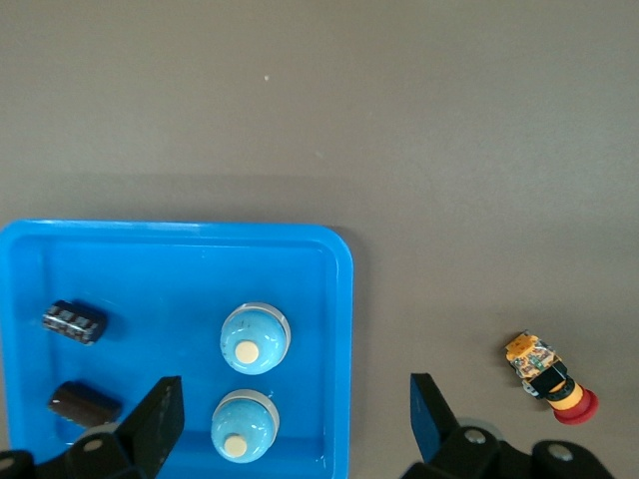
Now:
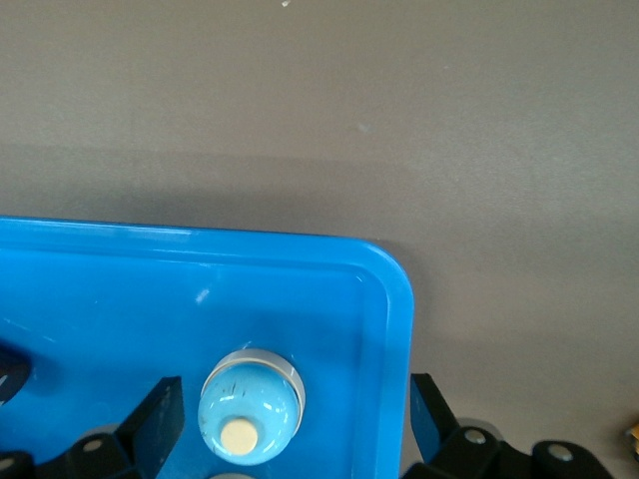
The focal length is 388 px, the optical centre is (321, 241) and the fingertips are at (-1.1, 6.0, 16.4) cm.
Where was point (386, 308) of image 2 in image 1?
[336, 270]
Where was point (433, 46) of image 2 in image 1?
[362, 100]
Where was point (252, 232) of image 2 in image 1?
[249, 223]
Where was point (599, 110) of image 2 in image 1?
[469, 137]
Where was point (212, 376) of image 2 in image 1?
[228, 319]
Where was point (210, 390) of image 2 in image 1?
[227, 327]
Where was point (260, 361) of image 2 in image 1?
[260, 308]
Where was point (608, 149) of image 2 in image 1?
[476, 161]
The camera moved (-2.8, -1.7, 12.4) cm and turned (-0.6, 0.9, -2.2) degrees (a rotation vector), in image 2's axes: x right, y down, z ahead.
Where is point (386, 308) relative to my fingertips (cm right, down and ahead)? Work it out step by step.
Same point in image 1: (336, 270)
Lens distortion: small
Without the rotation = (336, 270) rotated by (0.6, -0.9, 2.2) degrees = (329, 266)
Shift in x = 329 − 386 = -57 px
Pixels from centre = 329 − 321 = 8 px
Depth = (focal length × move right − pixels from centre × move ahead) / shift = (388 × (-2.8) − 8 × 12.4) / (-57) = (-1086.4 − 99.2) / (-57) = -1185.6 / (-57) = 20.8 cm
Right of the camera = (x − centre x) × depth / focal length = (386 − 321) × 20.8 / 388 = 3.5 cm
Down from the camera = (y − centre y) × depth / focal length = (308 − 241) × 20.8 / 388 = 3.6 cm
Offset = (right, down, depth) − fingertips = (3.5, 3.6, 20.8) − (-1.1, 6.0, 16.4) = (4.6, -2.4, 4.4) cm
Between the fingers? no
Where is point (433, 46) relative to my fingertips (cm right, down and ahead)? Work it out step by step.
Same point in image 1: (362, 100)
Lens distortion: small
Without the rotation = (362, 100) rotated by (0.6, -0.9, 2.2) degrees = (361, 97)
Shift in x = 361 − 433 = -72 px
Pixels from centre = 361 − 321 = 40 px
Depth = (focal length × move right − pixels from centre × move ahead) / shift = (388 × (-2.8) − 40 × 12.4) / (-72) = (-1086.4 − 496) / (-72) = -1582.4 / (-72) = 22.0 cm
Right of the camera ≈ 6.5 cm
Down from the camera ≈ -11.1 cm
Offset = (right, down, depth) − fingertips = (6.5, -11.1, 22.0) − (-1.1, 6.0, 16.4) = (7.6, -17.1, 5.6) cm
Between the fingers? no
